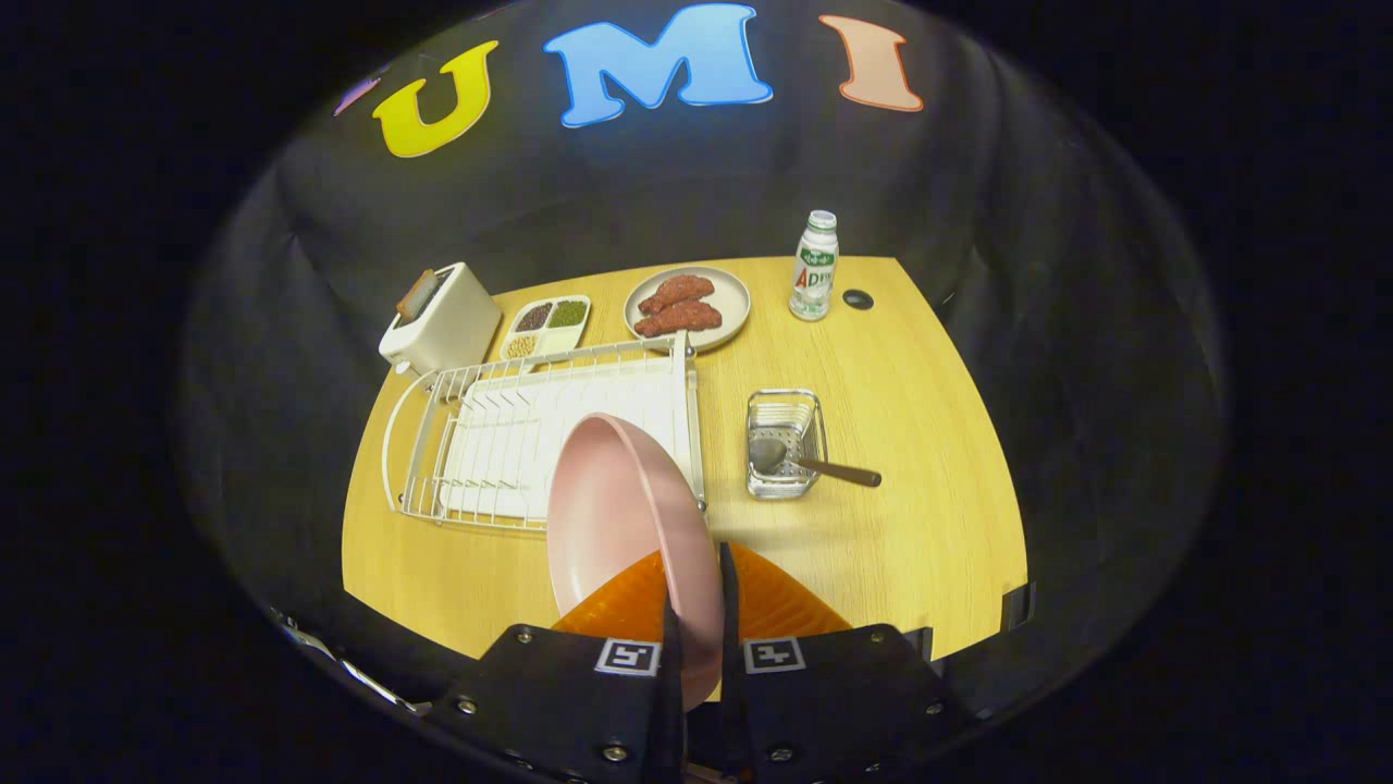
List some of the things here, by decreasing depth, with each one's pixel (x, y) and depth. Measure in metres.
- brown meat piece: [677, 289]; 0.563 m
- round white plate: [730, 296]; 0.562 m
- white divided tray: [550, 341]; 0.535 m
- brown meat piece: [687, 315]; 0.529 m
- white toaster: [459, 321]; 0.474 m
- white dish rack: [490, 438]; 0.449 m
- white bottle: [816, 255]; 0.414 m
- bread slice: [414, 302]; 0.401 m
- spoon with brown handle: [766, 454]; 0.383 m

